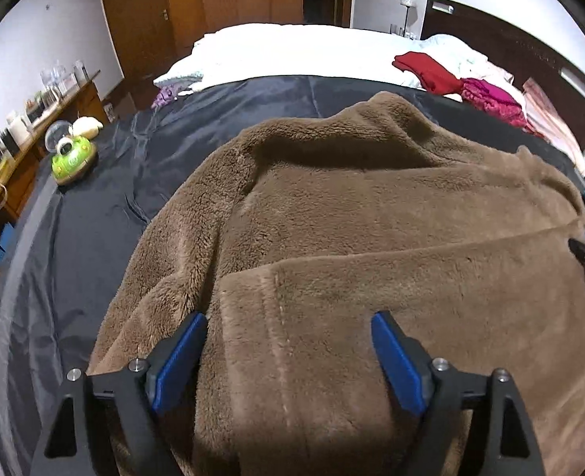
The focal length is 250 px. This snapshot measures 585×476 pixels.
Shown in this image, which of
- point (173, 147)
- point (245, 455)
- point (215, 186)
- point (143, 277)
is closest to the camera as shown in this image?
point (245, 455)

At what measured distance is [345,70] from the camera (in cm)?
70.4

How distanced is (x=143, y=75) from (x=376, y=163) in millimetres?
3893

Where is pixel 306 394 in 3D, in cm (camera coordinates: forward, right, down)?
(8.3, 0.6, 6.2)

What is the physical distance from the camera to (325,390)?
8.5 centimetres

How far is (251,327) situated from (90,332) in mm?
121

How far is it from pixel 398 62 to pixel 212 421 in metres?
1.208

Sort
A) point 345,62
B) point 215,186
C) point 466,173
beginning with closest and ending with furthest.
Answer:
point 215,186 < point 466,173 < point 345,62

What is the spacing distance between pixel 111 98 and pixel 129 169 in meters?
3.473

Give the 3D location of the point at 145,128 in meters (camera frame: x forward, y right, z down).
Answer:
(0.232, -0.173, -0.134)

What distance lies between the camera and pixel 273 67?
2.216 feet

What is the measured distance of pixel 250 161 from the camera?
14.8 centimetres

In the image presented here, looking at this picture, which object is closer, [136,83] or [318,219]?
[318,219]

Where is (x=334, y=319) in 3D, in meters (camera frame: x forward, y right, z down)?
(0.102, 0.018, 0.036)

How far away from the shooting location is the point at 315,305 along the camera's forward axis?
0.104m

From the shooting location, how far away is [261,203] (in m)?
0.139

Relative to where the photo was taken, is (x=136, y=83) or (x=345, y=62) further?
(x=136, y=83)

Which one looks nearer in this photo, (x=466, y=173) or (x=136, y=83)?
(x=466, y=173)

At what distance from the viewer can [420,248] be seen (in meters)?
0.131

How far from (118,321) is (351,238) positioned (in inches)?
5.29

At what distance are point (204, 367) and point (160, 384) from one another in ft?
0.109

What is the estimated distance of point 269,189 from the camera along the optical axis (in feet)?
0.478

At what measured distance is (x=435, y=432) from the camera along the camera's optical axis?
3.8 cm
